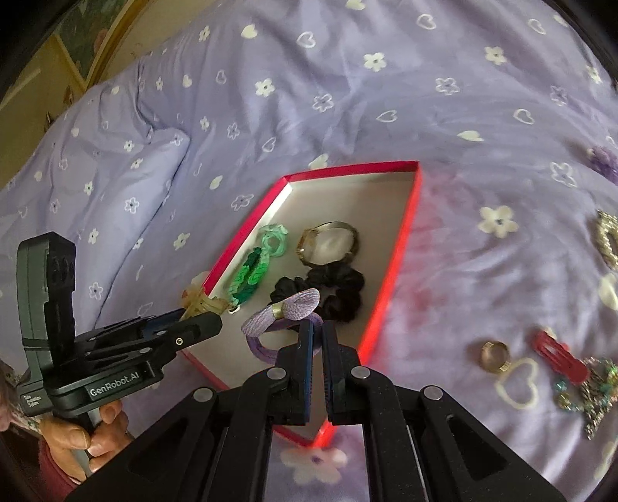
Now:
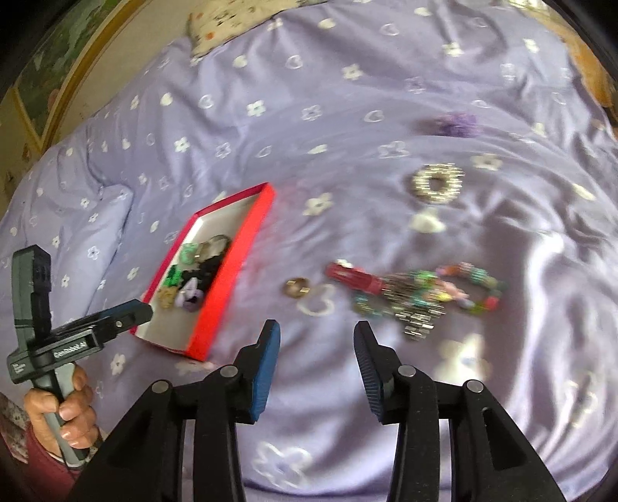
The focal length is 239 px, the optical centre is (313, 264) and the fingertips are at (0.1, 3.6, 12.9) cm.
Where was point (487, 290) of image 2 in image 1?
out of view
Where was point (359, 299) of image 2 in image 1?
[559, 387]
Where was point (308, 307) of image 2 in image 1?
[508, 392]
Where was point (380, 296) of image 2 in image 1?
[579, 387]
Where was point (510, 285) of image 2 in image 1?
out of view
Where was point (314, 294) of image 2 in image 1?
[513, 371]
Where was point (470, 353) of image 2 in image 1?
out of view
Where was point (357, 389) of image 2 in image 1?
out of view
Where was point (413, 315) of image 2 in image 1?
[597, 414]
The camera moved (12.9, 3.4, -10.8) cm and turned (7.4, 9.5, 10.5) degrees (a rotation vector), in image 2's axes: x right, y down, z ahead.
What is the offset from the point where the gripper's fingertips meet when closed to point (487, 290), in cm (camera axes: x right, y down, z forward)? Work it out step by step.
In image 1: out of view, so can't triangulate
Depth ≈ 14.9 cm
Right of the camera ≈ 13.5 cm
Down from the camera ≈ 2.0 cm
Offset = (right, down, depth) - fingertips = (13.5, 2.0, 14.9) - (0.1, 3.6, 12.9) = (13.4, -1.6, 2.0) cm
Between the fingers? no
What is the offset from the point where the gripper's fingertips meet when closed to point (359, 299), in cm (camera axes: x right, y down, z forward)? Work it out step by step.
In image 1: (559, 387)
Lens distortion: too large to triangulate
Depth ≈ 20.1 cm
Right of the camera = (x - centre x) × depth / focal length = (359 - 313) × 20.1 / 239 = 3.9 cm
Down from the camera = (y - centre y) × depth / focal length = (299 - 264) × 20.1 / 239 = 2.9 cm
Offset = (right, down, depth) - fingertips = (3.9, 2.9, 20.1) - (0.1, 3.6, 12.9) = (3.8, -0.7, 7.2) cm
Between the fingers? no
